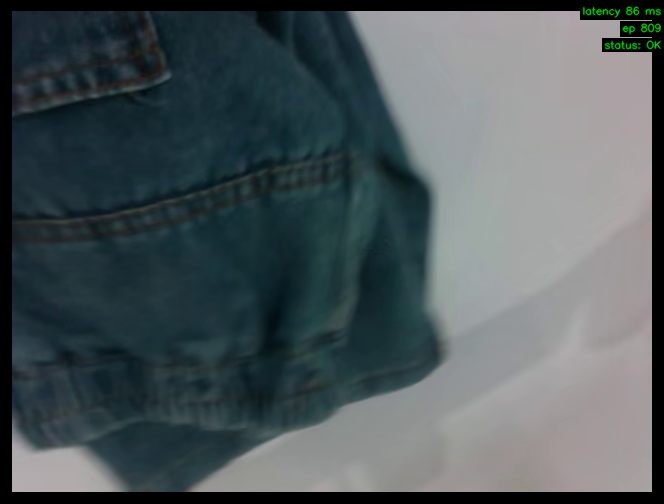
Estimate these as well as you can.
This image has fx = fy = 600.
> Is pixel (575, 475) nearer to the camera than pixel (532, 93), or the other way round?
pixel (532, 93)
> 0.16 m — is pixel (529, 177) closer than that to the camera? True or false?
False.
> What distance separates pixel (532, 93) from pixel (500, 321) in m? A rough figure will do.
0.14
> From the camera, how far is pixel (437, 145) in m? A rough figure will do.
0.30
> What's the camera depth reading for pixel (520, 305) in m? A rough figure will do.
0.38
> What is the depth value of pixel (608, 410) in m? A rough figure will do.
0.47
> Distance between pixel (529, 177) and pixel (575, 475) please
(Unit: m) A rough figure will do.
0.28
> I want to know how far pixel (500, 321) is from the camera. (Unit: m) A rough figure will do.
0.38
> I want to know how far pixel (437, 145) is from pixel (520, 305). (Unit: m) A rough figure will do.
0.13
